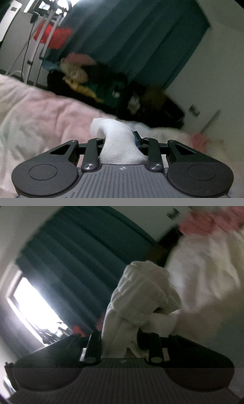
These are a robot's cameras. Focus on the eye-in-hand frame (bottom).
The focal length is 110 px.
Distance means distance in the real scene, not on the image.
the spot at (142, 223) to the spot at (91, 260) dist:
2.7 feet
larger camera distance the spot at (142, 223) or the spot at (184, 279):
the spot at (142, 223)
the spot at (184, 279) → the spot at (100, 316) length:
3.8 feet
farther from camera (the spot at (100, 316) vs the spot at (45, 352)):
the spot at (100, 316)
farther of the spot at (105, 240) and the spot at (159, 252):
the spot at (105, 240)
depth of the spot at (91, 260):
4.2 feet
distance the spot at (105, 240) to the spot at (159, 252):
2.3 feet
